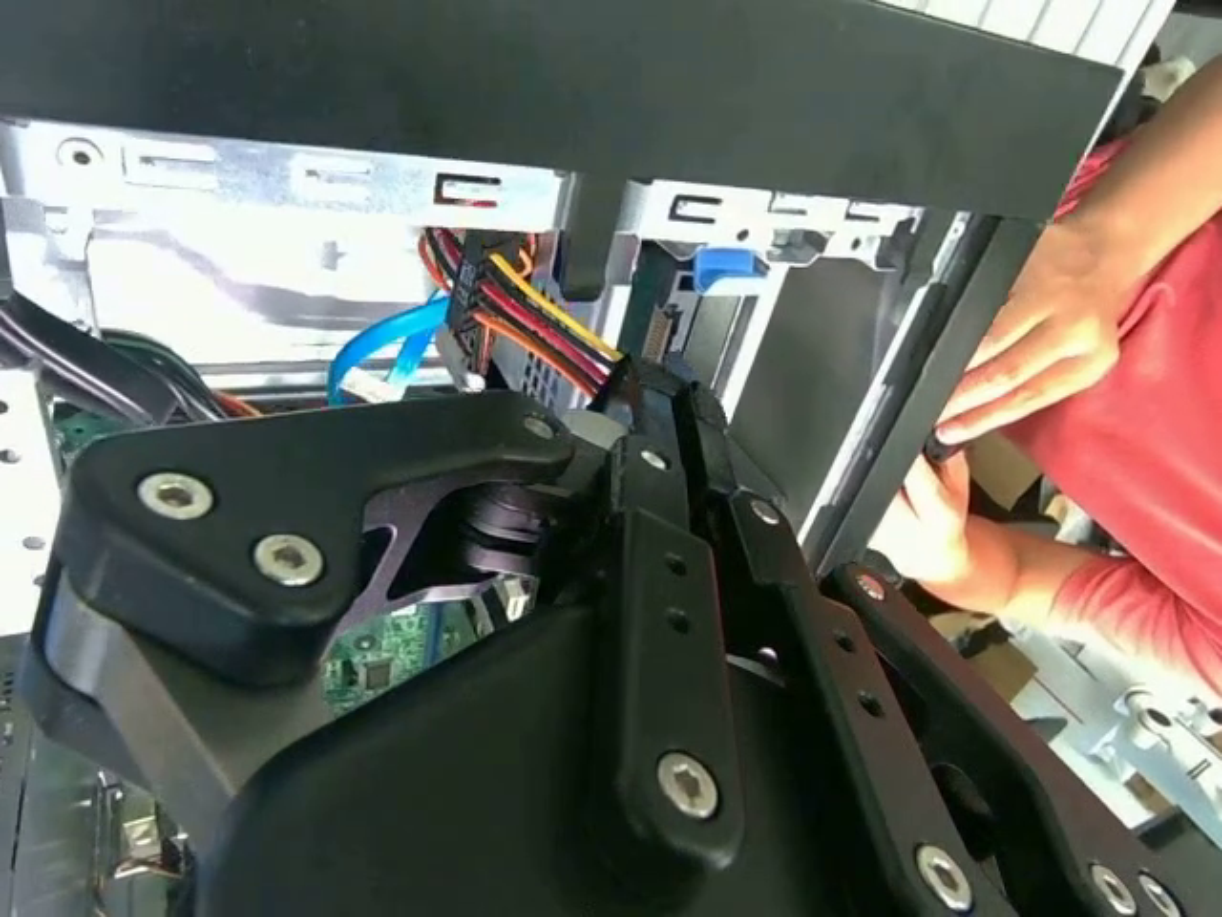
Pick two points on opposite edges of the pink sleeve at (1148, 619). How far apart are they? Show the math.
Real size ≈ 7.1 cm
Endpoints: (1134, 654), (1163, 586)
Size in the image = sqrt((1163 - 1134)^2 + (654 - 586)^2) = 74 px
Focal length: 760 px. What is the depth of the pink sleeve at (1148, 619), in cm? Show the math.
Distance = focal length * real size / size in the image = 760 * 7.1 / 74 = 72.9 cm
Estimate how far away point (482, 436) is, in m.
0.101
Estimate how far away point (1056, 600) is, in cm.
73.9
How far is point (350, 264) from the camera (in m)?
0.301
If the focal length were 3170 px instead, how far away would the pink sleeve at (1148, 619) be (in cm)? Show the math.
Distance = focal length * real size / size in the image = 3170 * 7.1 / 74 = 304.1 cm
